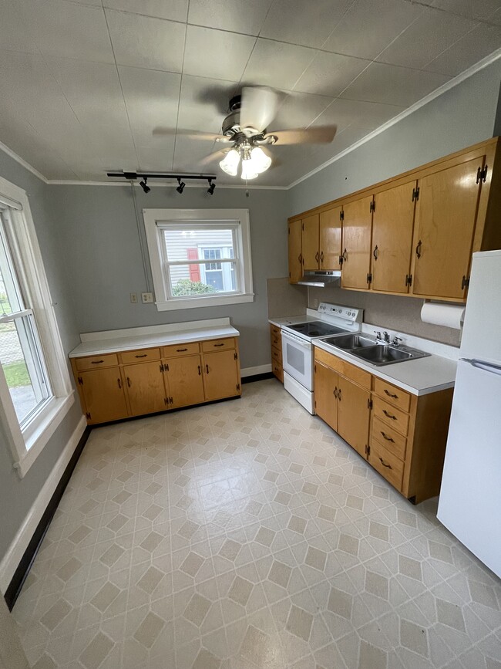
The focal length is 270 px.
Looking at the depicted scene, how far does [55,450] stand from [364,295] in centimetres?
303

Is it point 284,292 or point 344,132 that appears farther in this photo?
point 284,292

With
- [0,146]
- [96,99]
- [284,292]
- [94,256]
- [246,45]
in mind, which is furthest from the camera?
[284,292]

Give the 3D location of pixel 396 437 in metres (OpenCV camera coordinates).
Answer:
(0.96, 0.68, 1.75)

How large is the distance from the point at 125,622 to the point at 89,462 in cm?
142

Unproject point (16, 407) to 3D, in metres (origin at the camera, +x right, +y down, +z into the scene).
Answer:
(-1.68, 0.52, 1.91)

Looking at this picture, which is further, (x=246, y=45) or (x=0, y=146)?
(x=0, y=146)

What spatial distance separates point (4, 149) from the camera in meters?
1.89

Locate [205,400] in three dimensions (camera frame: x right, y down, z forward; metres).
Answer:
(-0.54, 0.79, 3.17)

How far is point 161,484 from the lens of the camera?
2.07 metres

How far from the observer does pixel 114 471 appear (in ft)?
7.36

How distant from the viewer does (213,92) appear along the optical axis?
1474mm

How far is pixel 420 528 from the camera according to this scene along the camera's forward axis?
63.4 inches

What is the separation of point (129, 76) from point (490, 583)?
3.08 m

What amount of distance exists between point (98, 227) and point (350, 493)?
3432mm

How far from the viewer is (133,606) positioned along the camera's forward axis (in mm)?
1312

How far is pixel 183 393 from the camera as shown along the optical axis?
307cm

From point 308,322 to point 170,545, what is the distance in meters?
2.55

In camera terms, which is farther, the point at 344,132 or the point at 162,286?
the point at 162,286

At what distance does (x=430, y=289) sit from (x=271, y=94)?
1497 millimetres

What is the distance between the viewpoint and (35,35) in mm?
1048

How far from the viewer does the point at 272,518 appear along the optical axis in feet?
5.69

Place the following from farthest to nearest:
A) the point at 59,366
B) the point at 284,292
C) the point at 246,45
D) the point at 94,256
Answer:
the point at 284,292 → the point at 94,256 → the point at 59,366 → the point at 246,45
